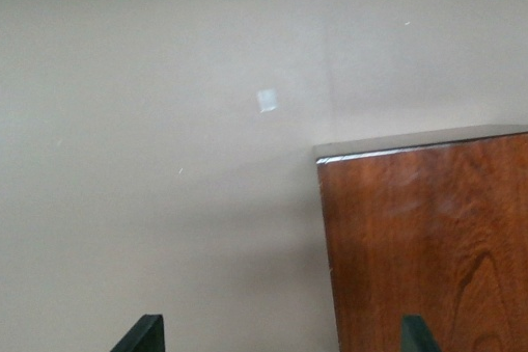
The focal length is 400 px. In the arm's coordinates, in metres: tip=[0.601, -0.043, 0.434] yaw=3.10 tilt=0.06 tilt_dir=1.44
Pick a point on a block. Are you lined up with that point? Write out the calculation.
Block: pixel (453, 229)
Where the gripper would land: (303, 172)
Offset right in the image ≈ 0.152 m
Offset up in the image ≈ -0.030 m
Image right, in the arm's axes = (cos(yaw), sin(yaw)) = (cos(3.10), sin(3.10)) = (-0.999, 0.042)
Image up, in the arm's axes = (-sin(yaw), cos(yaw)) = (-0.042, -0.999)
Move = offset right × image right + offset up × image up = 0.152 × (-0.999, 0.042) + (-0.030) × (-0.042, -0.999) = (-0.151, 0.036) m
New position = tip + move = (0.601, -0.043) + (-0.151, 0.036) = (0.450, -0.007) m
Length of the move = √((-0.151)² + 0.036²) = 0.155 m
Lined up (within 0.02 m)? 0.155 ≥ 0.02, so no
